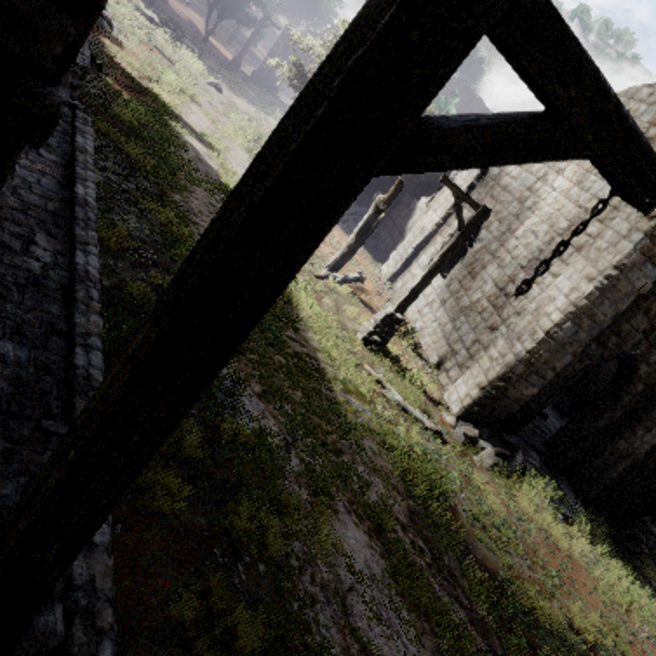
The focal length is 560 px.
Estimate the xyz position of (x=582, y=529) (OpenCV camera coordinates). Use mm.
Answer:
(6770, 5370, 13794)

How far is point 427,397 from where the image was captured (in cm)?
1478

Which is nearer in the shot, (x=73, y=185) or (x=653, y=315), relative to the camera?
(x=73, y=185)

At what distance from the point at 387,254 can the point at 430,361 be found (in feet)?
27.7

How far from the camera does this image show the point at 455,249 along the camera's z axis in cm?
1391

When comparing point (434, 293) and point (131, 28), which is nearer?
point (434, 293)

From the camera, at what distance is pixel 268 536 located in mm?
6981

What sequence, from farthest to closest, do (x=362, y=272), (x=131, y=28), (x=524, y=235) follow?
(x=131, y=28)
(x=362, y=272)
(x=524, y=235)

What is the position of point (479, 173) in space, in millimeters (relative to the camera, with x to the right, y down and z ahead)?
(5926, -5950, 20993)

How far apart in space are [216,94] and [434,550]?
92.1 ft

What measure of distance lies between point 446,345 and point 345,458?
880 cm

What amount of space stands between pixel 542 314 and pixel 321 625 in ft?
33.7

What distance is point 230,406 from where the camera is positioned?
8933 mm

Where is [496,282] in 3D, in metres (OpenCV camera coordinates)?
(5.39, -1.42, 17.01)

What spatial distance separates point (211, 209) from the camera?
1593 cm

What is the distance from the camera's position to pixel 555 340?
13.7 metres

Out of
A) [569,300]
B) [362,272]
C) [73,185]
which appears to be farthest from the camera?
[362,272]

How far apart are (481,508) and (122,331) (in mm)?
7723

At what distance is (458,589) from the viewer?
8472 millimetres

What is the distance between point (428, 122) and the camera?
2.05m

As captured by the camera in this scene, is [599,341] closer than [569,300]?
No

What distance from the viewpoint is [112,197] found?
12538 millimetres

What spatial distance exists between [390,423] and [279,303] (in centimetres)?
412
